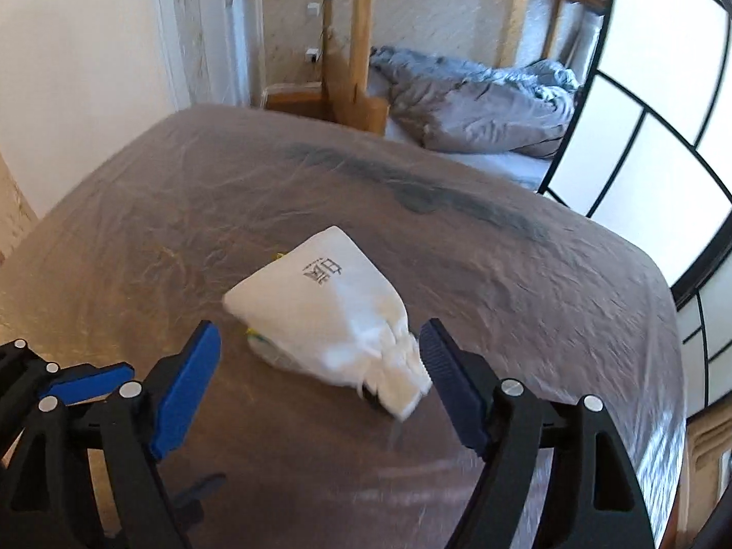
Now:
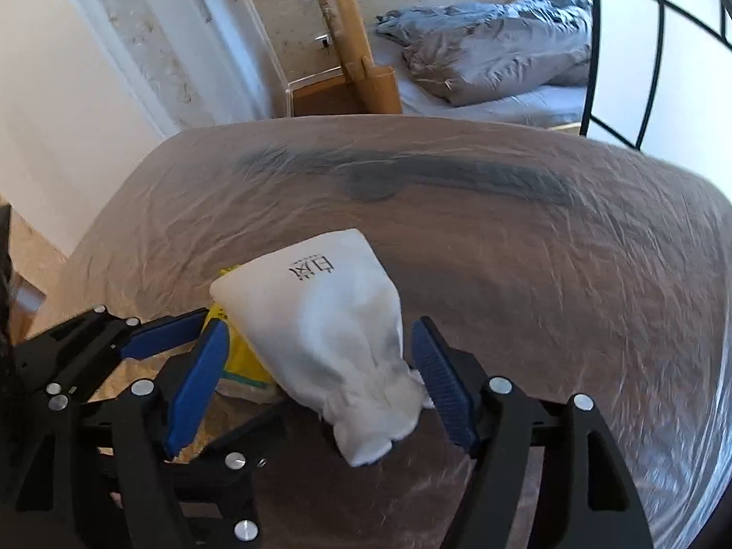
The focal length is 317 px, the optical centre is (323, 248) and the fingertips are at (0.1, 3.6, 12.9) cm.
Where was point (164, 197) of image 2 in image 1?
[205, 159]
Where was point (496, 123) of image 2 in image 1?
[496, 177]
